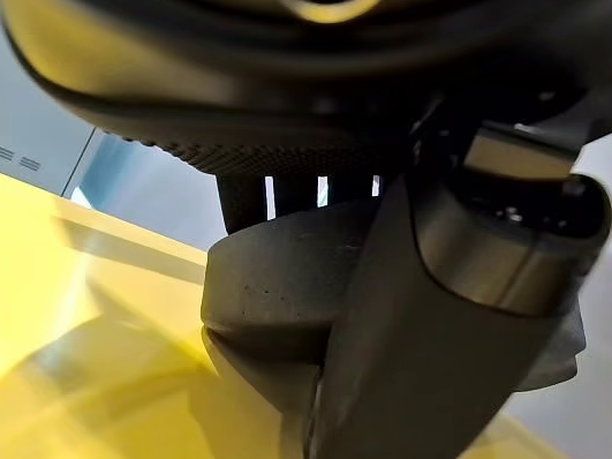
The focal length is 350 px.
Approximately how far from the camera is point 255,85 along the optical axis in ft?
0.170

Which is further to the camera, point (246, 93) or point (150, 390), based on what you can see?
point (150, 390)

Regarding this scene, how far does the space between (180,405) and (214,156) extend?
0.068m

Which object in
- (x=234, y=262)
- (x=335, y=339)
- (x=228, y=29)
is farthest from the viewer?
(x=234, y=262)

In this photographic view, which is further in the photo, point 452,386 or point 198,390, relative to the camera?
point 198,390

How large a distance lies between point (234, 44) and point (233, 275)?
0.070 metres

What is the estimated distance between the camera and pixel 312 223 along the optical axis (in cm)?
9.4

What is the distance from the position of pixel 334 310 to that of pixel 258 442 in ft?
0.149

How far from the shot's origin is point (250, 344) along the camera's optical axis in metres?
0.109

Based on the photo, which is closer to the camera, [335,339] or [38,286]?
[335,339]

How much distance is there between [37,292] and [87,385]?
0.140ft

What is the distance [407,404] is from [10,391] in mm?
88

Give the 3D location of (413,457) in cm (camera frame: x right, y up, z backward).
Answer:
(2.4, -5.1, -7.5)

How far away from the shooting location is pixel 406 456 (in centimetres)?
7.5

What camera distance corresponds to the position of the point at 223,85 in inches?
2.06

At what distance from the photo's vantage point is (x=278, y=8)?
4.5 centimetres

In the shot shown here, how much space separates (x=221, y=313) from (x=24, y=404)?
4.8 cm

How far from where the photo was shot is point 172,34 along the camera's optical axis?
0.048 metres

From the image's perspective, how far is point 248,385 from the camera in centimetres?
11.2

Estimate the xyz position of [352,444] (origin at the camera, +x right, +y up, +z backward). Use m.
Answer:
(0.010, -0.048, -0.075)

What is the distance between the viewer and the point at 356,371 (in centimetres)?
6.8

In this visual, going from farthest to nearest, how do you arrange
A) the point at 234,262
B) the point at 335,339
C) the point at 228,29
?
the point at 234,262 → the point at 335,339 → the point at 228,29

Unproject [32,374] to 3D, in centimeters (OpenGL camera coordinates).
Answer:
(-6.7, -3.5, -8.7)
